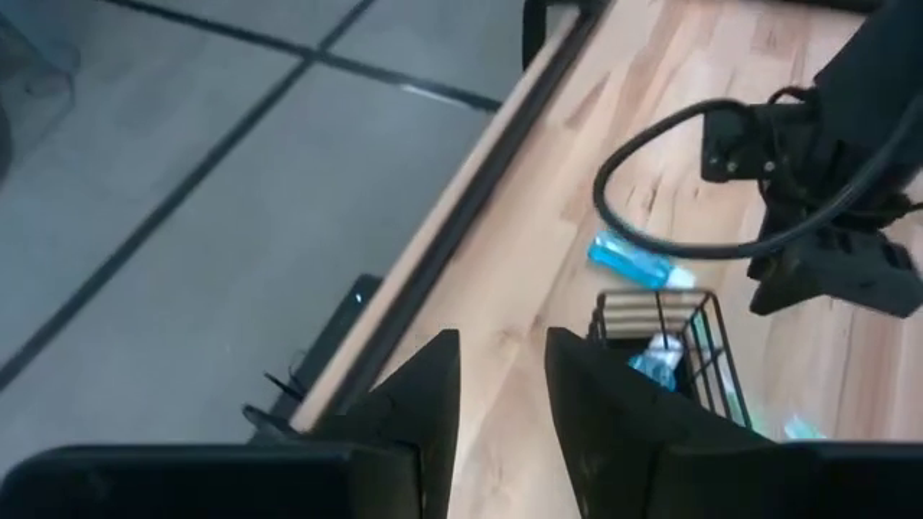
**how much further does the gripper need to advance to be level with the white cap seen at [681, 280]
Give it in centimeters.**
27.7 centimeters

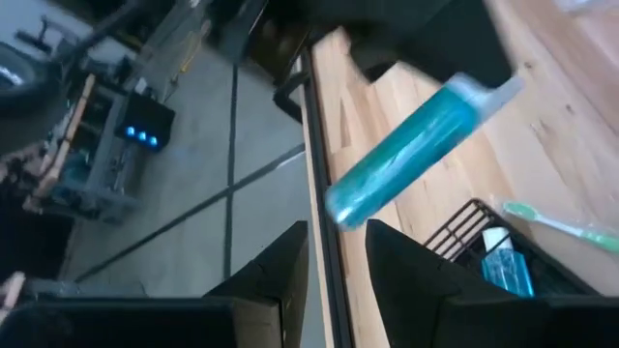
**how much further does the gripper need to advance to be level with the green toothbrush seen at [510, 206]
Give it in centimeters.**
20.7 centimeters

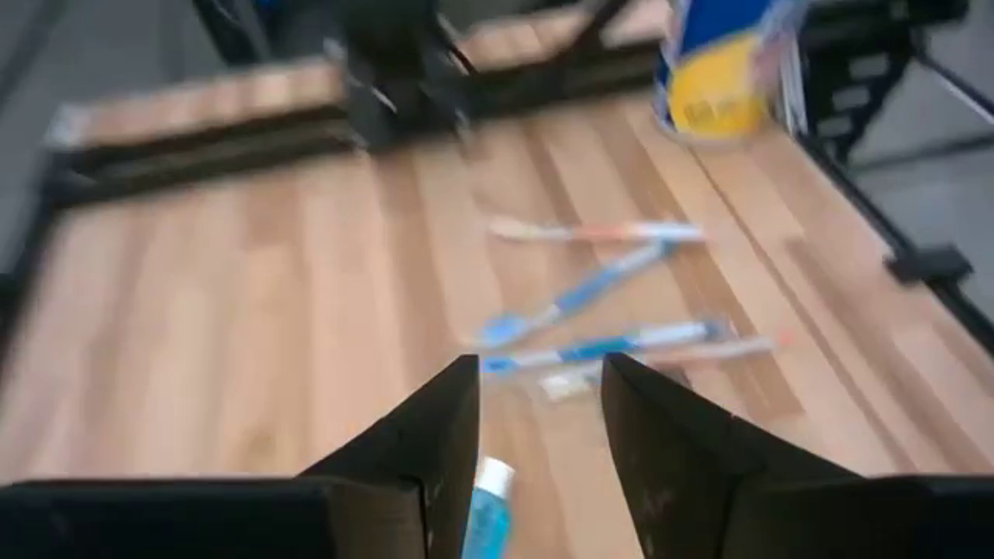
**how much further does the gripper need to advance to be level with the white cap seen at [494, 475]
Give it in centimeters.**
16.4 centimeters

